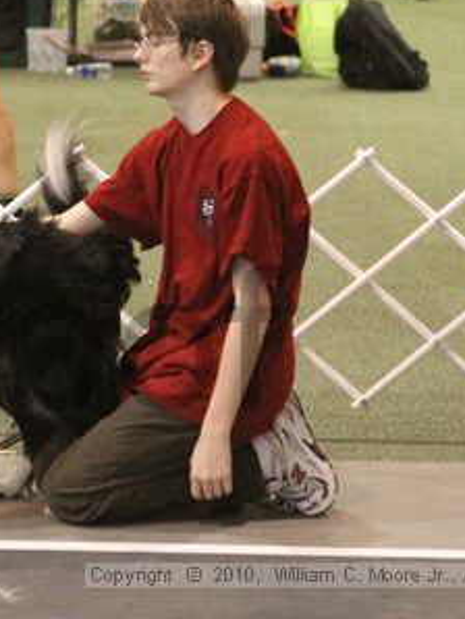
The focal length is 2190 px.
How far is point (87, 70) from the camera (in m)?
10.891
